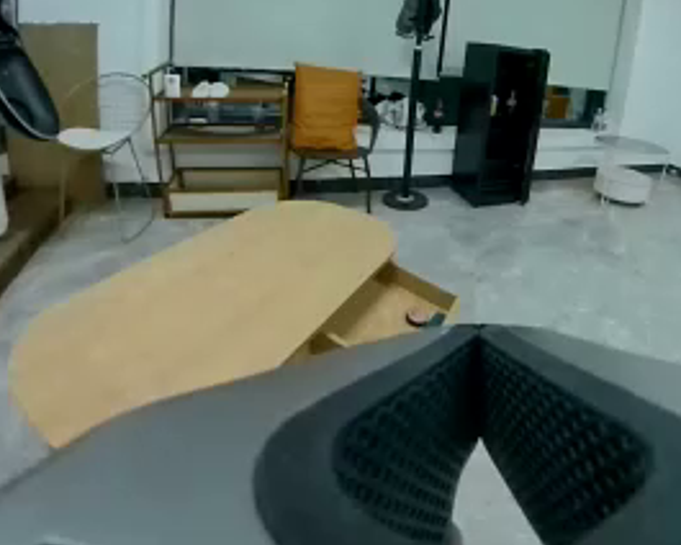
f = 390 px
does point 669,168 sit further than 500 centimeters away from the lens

No.

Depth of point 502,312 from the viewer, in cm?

156 centimeters.

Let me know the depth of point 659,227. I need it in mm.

2076 millimeters.

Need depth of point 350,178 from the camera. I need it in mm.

2575 millimeters.

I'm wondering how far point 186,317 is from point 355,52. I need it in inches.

81 inches.

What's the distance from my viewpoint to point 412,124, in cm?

222 centimeters.

